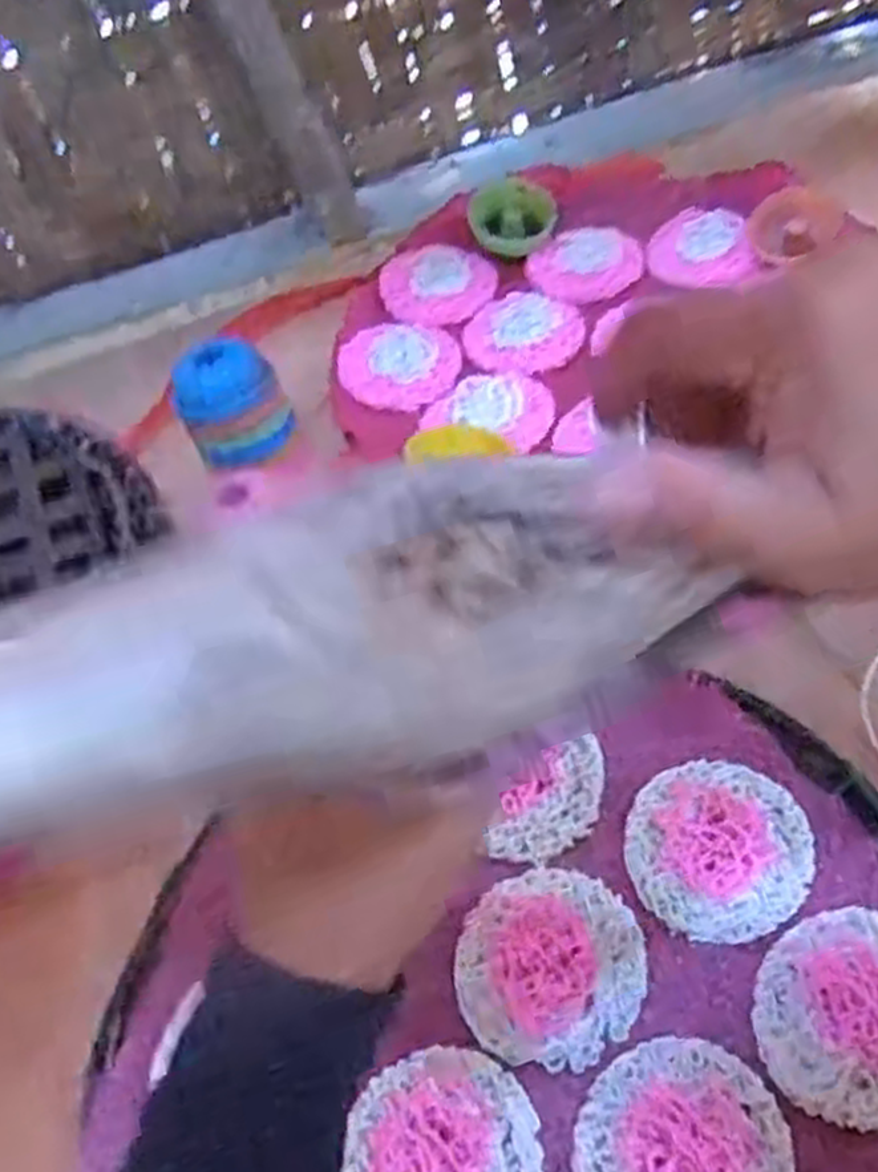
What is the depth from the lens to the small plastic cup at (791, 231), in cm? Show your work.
Edges: (754, 252), (838, 203)
Physical size across the view ≈ 6.6 cm
Apparent size = √((838 − 754)² + (252 − 203)²) = 97 px
Focal length ≈ 1020 px
Distance = focal length × physical size ÷ apparent size = 1020 × 6.6 ÷ 97 = 69.4 cm
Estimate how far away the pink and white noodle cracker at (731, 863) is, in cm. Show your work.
Edges: (623, 852), (816, 852)
Physical size across the view ≈ 8.4 cm
Apparent size = 816 − 623 = 193 px
Distance = focal length × physical size ÷ apparent size = 1020 × 8.4 ÷ 193 = 44.4 cm
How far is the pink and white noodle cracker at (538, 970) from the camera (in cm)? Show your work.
Edges: (552, 867), (552, 1073)
Physical size across the view ≈ 8.5 cm
Apparent size = 1073 − 867 = 206 px
Distance = focal length × physical size ÷ apparent size = 1020 × 8.5 ÷ 206 = 42.1 cm
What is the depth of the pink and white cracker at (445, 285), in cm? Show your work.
Edges: (377, 282), (500, 282)
Physical size across the view ≈ 8.7 cm
Apparent size = 500 − 377 = 123 px
Distance = focal length × physical size ÷ apparent size = 1020 × 8.7 ÷ 123 = 72.1 cm
